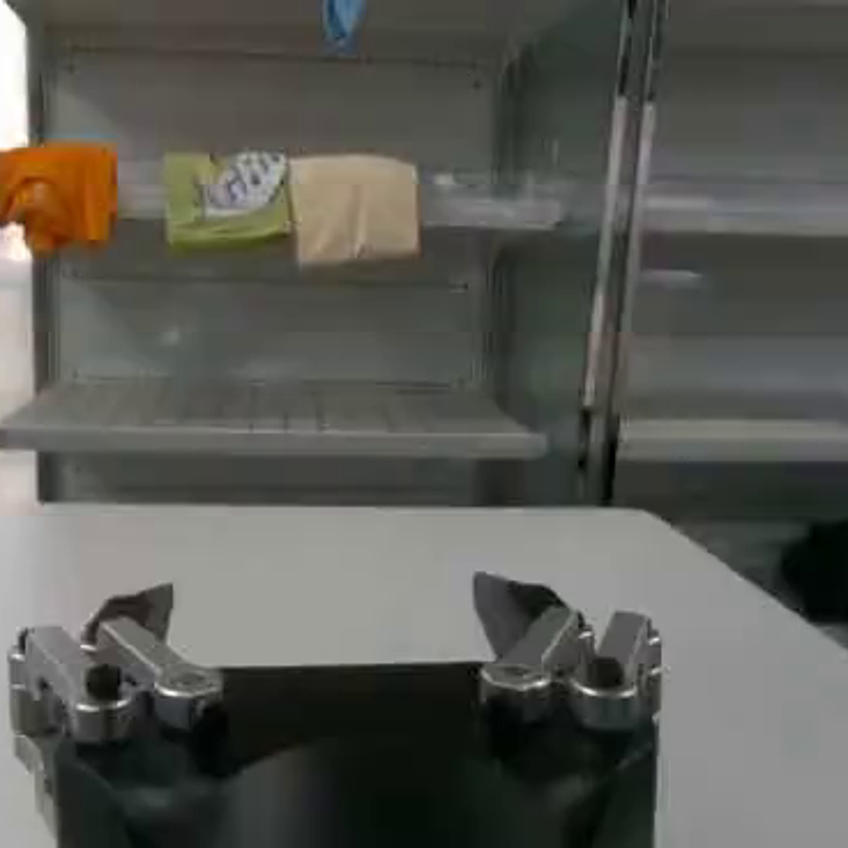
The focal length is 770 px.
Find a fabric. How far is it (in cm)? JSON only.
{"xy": [54, 180], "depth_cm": 112.6}
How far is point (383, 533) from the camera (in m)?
0.633
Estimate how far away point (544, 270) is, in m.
1.304
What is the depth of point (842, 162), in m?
1.566
